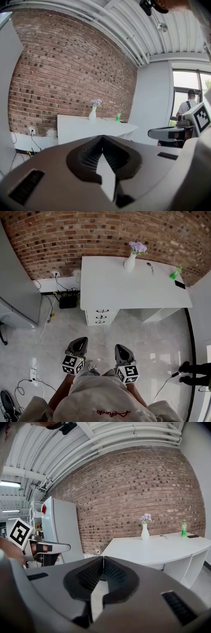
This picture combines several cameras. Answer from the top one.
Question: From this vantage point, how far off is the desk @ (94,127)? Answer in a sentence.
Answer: The distance from the camera to the desk @ (94,127) is 649 mm.

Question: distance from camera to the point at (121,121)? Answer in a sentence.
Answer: Along the camera's viewing axis, the point at (121,121) is 1263 mm out.

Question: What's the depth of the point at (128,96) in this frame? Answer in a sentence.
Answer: The distance from the camera to the point at (128,96) is 1750 mm.

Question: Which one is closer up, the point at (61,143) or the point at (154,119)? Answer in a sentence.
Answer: Between the point at (61,143) and the point at (154,119), the lens is nearest to the point at (61,143).

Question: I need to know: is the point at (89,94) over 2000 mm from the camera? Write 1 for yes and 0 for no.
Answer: 0

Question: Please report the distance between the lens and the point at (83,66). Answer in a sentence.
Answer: The distance between the camera and the point at (83,66) comes out to 843 mm.

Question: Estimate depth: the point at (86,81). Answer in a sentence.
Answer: From the look of it, the point at (86,81) is 922 mm from the camera.

